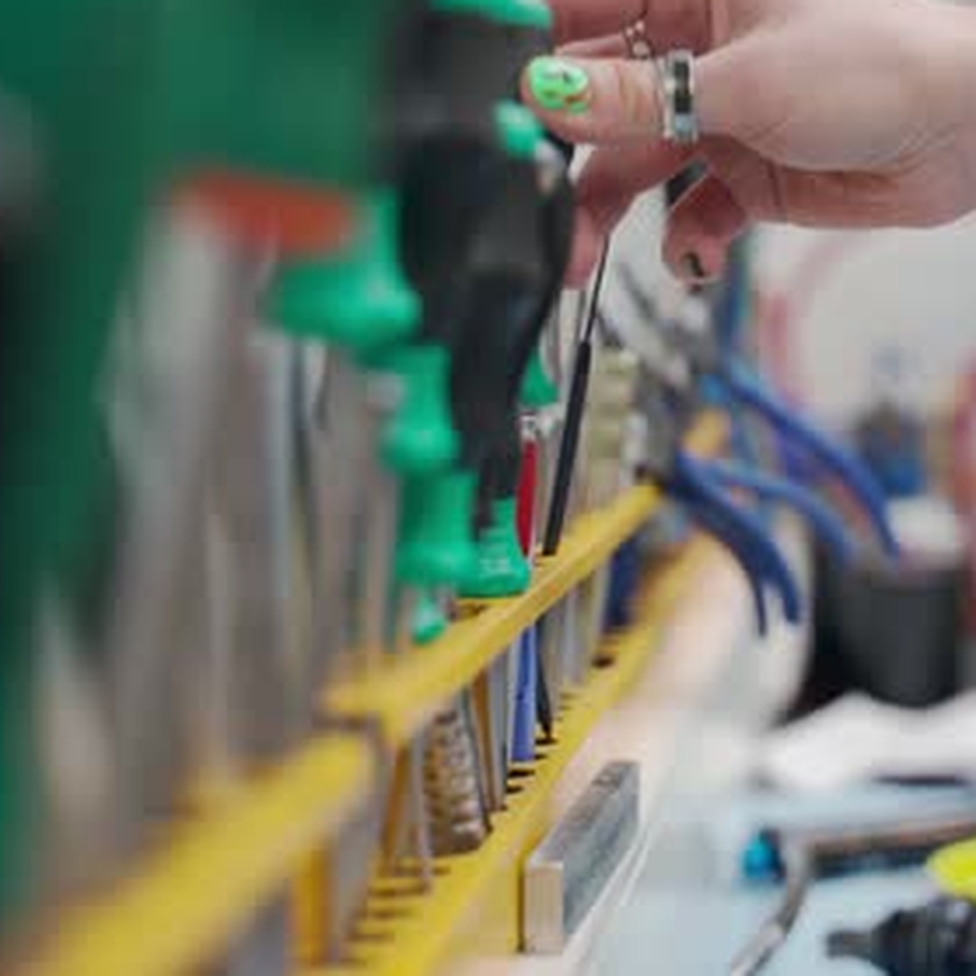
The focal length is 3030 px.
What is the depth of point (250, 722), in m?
0.539
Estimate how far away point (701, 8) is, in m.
0.749
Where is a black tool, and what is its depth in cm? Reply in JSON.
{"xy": [477, 201], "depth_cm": 56.3}
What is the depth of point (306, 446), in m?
0.578
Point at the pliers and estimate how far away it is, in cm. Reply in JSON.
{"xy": [764, 407], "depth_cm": 103.9}
